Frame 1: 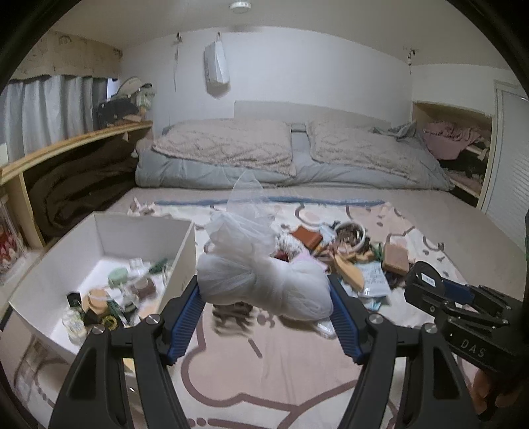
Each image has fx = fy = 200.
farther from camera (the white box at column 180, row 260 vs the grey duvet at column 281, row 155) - The grey duvet.
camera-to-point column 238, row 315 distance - 275 millimeters.
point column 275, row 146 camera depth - 927 millimeters.
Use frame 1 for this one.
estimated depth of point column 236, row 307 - 283 millimeters.
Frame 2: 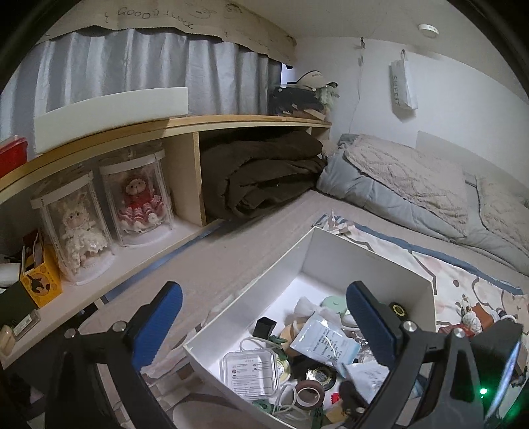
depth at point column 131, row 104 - 211 millimeters.
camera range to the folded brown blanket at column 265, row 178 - 521 millimeters.
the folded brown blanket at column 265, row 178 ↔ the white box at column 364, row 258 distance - 316 millimeters.
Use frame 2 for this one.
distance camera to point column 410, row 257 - 461 millimeters.
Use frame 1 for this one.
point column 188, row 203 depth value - 646 millimeters.
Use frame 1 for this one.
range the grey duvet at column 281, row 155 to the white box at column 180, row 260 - 768 millimeters.
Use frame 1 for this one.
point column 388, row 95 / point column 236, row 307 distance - 1690 millimeters.
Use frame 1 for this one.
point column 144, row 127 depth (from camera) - 1021 millimeters.
